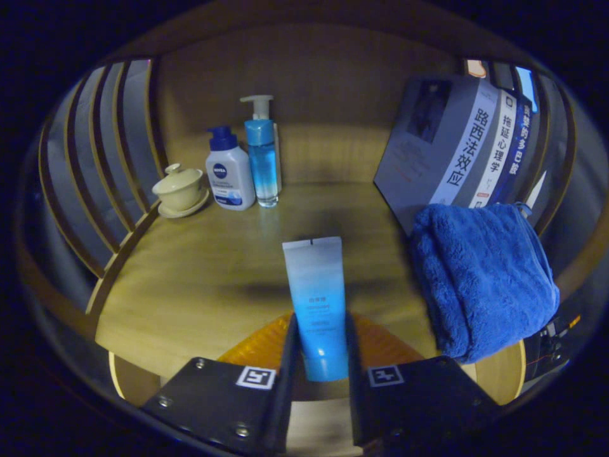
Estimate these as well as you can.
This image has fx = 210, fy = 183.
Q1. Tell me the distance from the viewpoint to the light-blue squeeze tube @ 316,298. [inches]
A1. That's 5 inches.

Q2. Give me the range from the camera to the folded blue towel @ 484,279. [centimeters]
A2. Maybe 11 centimeters.

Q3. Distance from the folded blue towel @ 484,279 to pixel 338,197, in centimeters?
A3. Best guess: 25 centimeters.

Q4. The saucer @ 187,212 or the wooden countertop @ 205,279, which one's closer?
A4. the wooden countertop

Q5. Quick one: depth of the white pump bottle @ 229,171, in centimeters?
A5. Its depth is about 26 centimeters.

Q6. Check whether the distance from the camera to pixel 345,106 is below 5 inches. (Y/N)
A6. N

